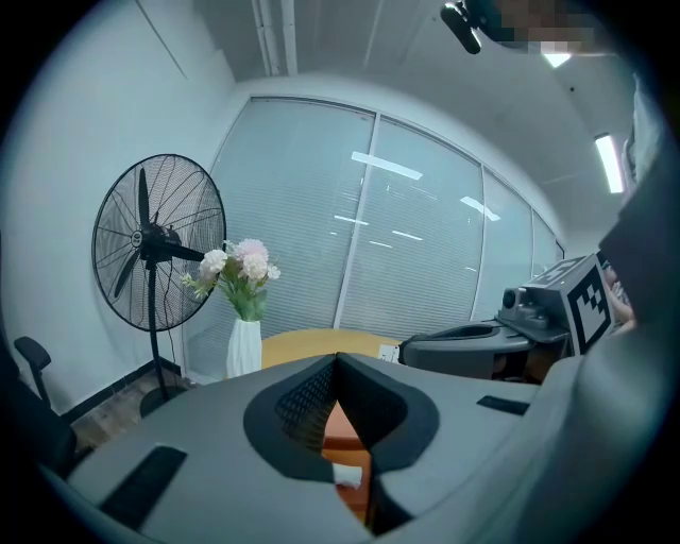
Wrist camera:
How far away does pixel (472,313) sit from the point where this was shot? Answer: 114.4cm.
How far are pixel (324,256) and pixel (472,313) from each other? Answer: 133.5cm.
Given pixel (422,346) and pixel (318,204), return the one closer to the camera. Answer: Pixel (422,346).
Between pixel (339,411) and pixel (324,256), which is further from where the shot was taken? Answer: Pixel (324,256).
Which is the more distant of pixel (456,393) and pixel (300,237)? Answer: Pixel (300,237).
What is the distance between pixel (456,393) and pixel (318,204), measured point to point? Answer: 107.1cm.
